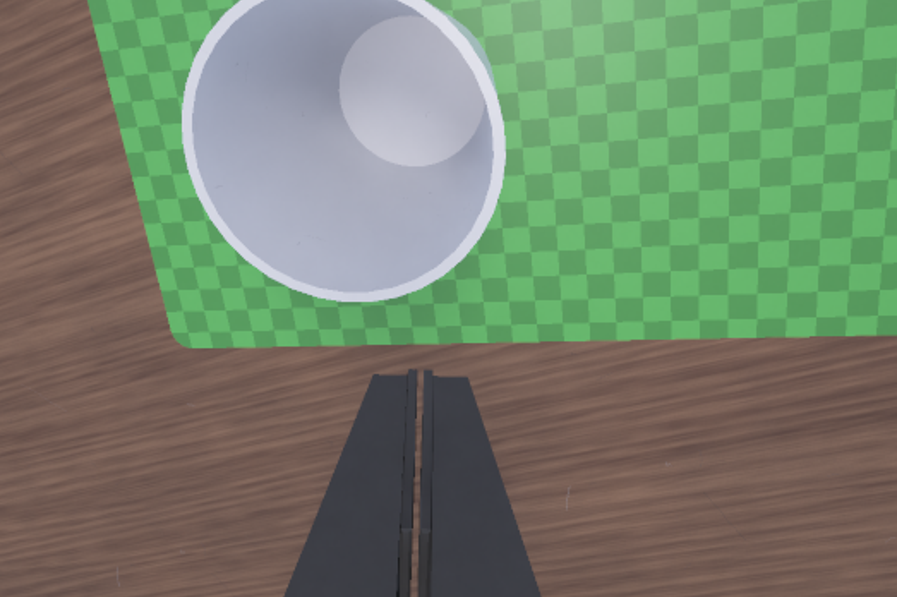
- the cup seen at column 343, row 136 distance along gripper axis: 18.3 centimeters.
- end effector tip to the spot at pixel column 458, row 352 distance: 21.6 centimeters.
- sideways alignment to the cup seen at column 343, row 136: Left: 3.3 centimeters.
